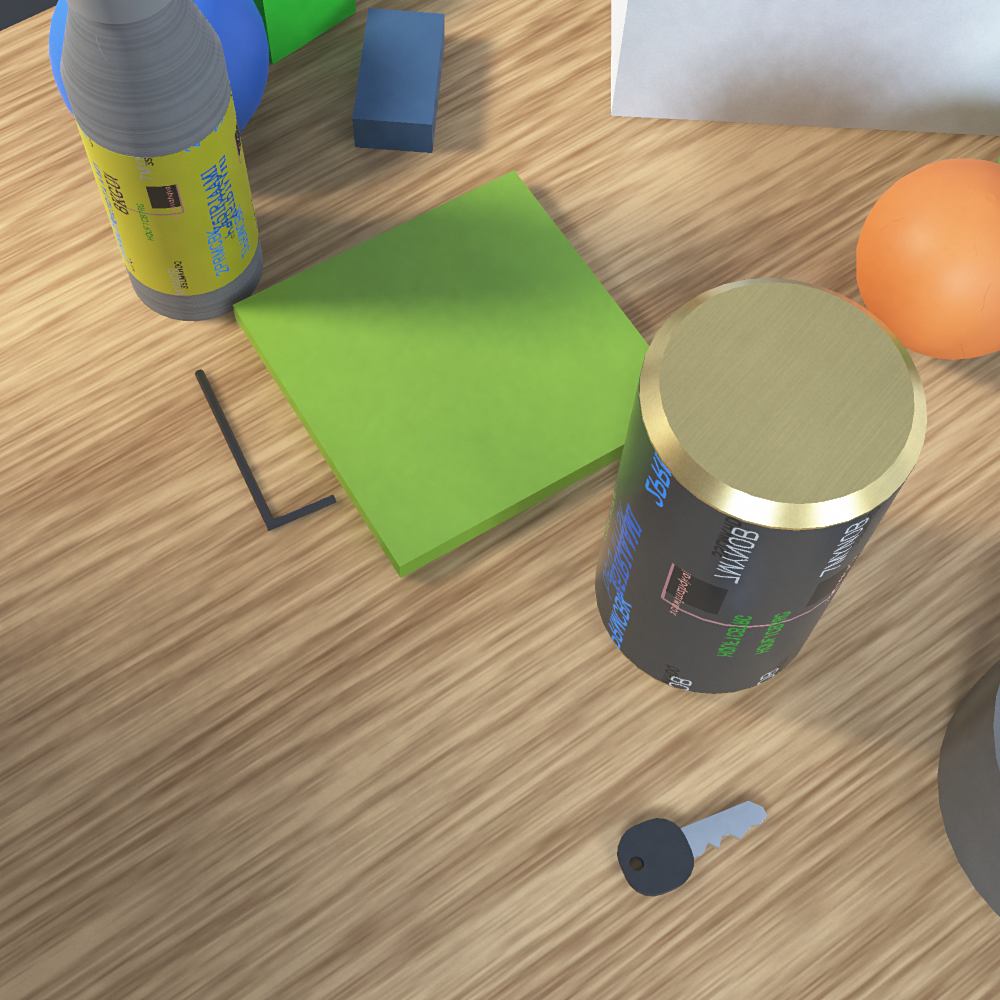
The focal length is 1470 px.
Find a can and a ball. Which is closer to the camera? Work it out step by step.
Can: pixel (752, 479), depth ≈ 32.2 cm
Ball: pixel (936, 259), depth ≈ 43.4 cm
Depths: 32.2 < 43.4
Closer to the camera: can
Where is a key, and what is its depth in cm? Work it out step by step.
Position in the image: (678, 846)
Endpoints: (622, 870), (765, 813)
Span in the image = √((765 - 622)² + (870 - 813)²) = 154 px
True span ≈ 4.4 cm
Distance = focal length × true span / span in the image = 1470 × 4.4 / 154 = 42.0 cm
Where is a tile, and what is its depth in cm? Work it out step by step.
Position in the image: (453, 368)
Endpoints: (314, 442), (601, 285)
Span in the image = √((601 - 314)² + (442 - 285)²) = 327 px
True span ≈ 10.8 cm
Distance = focal length × true span / span in the image = 1470 × 10.8 / 327 = 48.6 cm
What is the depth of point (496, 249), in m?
0.484
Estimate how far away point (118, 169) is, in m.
0.412
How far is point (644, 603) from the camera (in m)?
0.389
